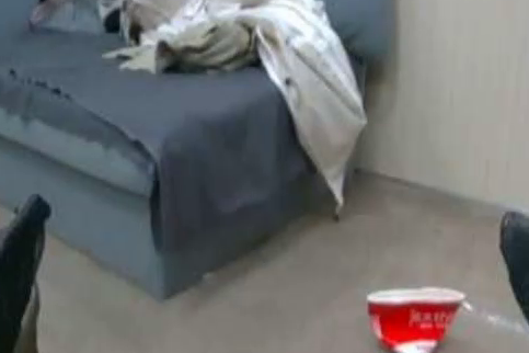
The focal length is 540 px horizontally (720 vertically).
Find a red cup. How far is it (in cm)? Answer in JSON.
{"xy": [410, 318], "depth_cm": 87.7}
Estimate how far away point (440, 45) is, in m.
1.328
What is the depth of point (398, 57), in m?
1.408
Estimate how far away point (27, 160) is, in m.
1.317
